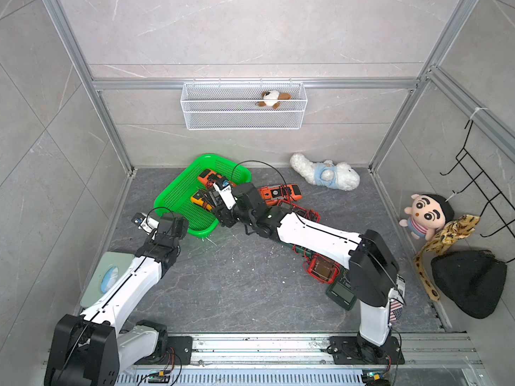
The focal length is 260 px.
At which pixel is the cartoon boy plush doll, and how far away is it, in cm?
(427, 212), 82.8 cm
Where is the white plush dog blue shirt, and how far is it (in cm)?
(327, 174), 103.2 cm
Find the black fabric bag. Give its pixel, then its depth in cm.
(457, 271), 69.3 cm
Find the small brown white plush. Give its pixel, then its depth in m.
(270, 98), 0.883 m
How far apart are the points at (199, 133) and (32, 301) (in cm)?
79.5
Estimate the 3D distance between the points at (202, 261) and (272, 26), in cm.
81.3
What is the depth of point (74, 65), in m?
0.86
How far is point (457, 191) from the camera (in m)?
0.78
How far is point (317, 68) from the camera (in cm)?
90.7
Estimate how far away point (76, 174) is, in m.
0.88
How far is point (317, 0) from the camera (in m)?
0.75
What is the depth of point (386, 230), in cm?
101.3
